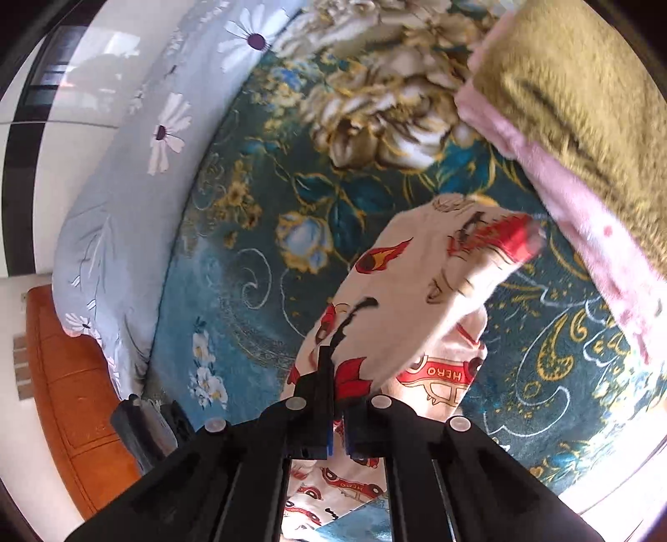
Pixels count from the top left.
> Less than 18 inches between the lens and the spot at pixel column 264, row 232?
Yes.
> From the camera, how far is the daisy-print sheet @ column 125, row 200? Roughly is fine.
17 inches.
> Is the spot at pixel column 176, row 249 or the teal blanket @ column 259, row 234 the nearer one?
The teal blanket @ column 259, row 234.
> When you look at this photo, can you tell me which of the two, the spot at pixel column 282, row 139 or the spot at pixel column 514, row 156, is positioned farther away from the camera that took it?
The spot at pixel column 282, row 139.
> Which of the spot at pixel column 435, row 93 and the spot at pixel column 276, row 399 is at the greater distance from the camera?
The spot at pixel column 276, row 399.
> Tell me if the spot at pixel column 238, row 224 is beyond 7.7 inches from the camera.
Yes.
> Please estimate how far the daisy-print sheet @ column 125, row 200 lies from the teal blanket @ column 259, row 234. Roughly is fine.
18 inches.
